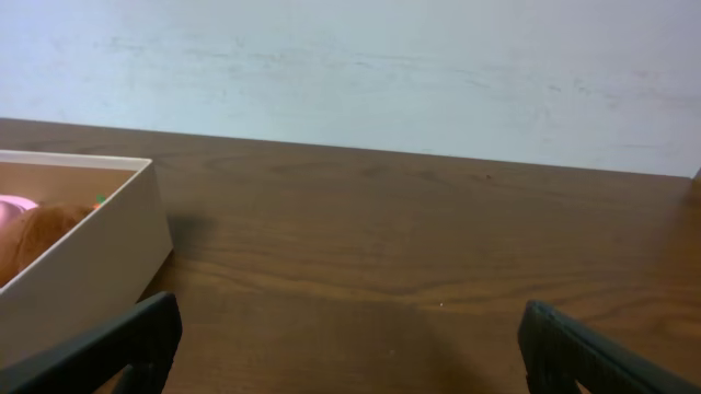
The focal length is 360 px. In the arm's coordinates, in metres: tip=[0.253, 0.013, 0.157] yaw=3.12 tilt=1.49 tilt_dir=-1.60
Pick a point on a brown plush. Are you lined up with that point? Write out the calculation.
Brown plush: pixel (42, 224)
Going straight down, the gripper lands: below the image
Offset right in the image ≈ -0.213 m
Offset up in the image ≈ 0.138 m
Image right, in the arm's axes = (cos(yaw), sin(yaw)) = (cos(3.12), sin(3.12)) = (-1.000, 0.022)
Image up, in the arm's axes = (-sin(yaw), cos(yaw)) = (-0.022, -1.000)
Move = offset right × image right + offset up × image up = -0.213 × (-1.000, 0.022) + 0.138 × (-0.022, -1.000) = (0.210, -0.143) m
Goal = tip + move = (0.253, 0.013) + (0.210, -0.143) = (0.463, -0.130) m
Length of the move = √(0.210² + (-0.143)²) = 0.254 m
Lined up (within 0.02 m)? 0.254 ≥ 0.02, so no
